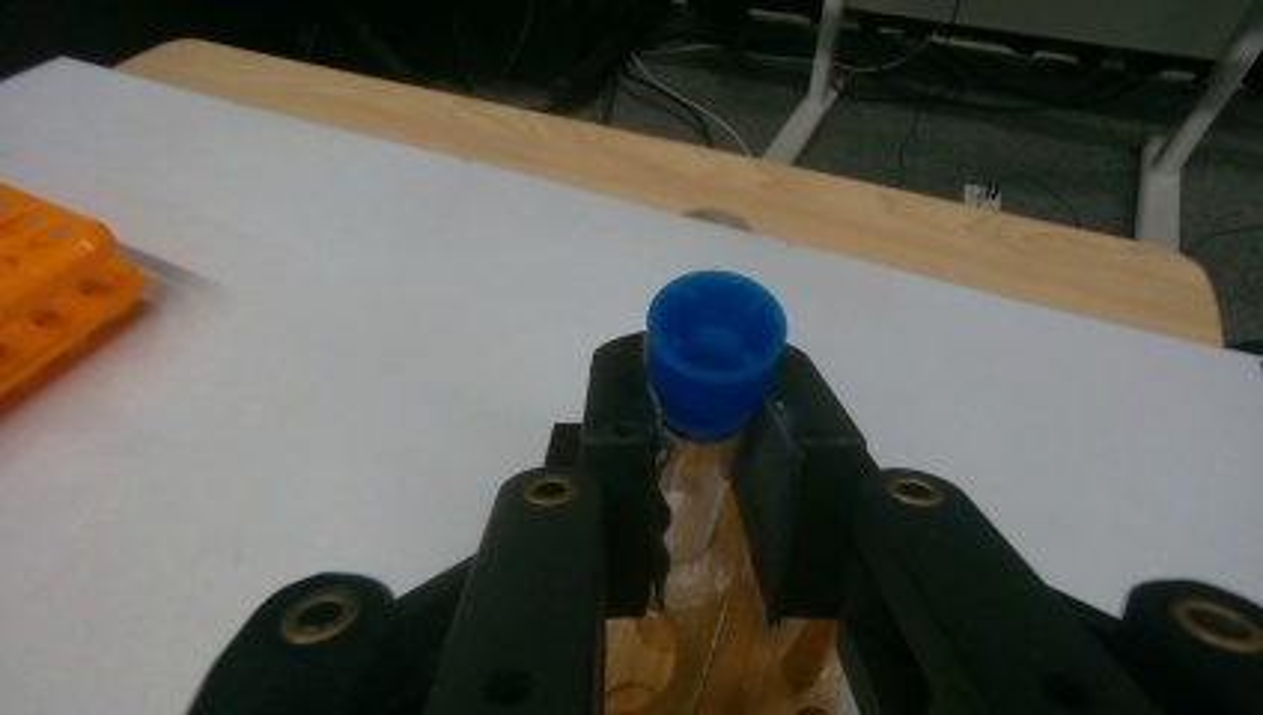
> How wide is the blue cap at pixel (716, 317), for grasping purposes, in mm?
16 millimeters
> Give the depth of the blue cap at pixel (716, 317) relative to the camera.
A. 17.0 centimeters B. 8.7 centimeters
B
